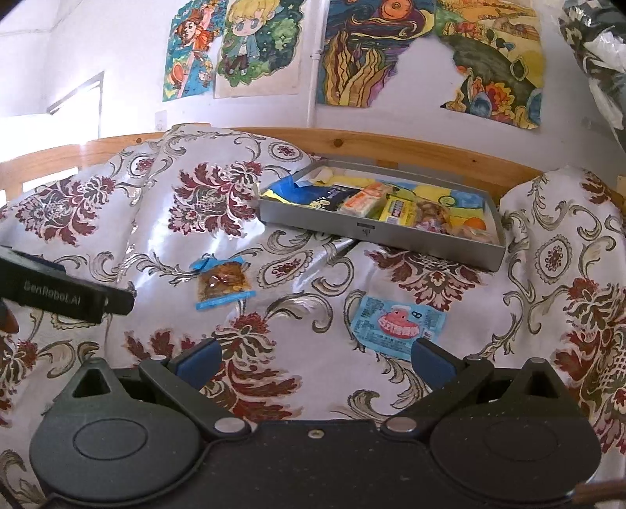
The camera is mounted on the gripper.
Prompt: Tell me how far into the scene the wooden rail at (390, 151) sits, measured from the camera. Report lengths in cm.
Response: 55

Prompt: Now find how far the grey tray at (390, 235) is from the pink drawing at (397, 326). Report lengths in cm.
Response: 12

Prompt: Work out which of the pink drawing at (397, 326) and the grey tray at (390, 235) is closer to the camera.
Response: pink drawing

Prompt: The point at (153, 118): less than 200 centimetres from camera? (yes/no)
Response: yes

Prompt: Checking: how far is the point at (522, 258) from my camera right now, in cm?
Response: 30

